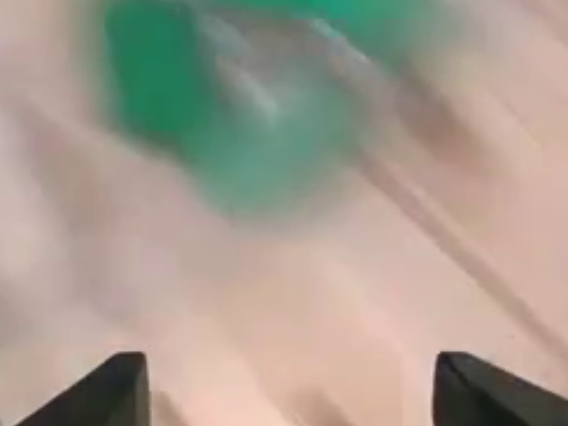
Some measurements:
The point at (8, 91) sits thirty-nine centimetres from the camera.
The direct distance between the point at (175, 341) and the point at (112, 206) works out to seven centimetres.
In this image, the depth of the point at (175, 341) is roughly thirty-two centimetres.
The point at (112, 206) has a depth from the camera of thirty-five centimetres.
Comparing how far the point at (229, 68) and the point at (415, 368) are from the camera, the nearer is the point at (415, 368).
The distance from the camera to the point at (375, 98) is twenty-nine centimetres.
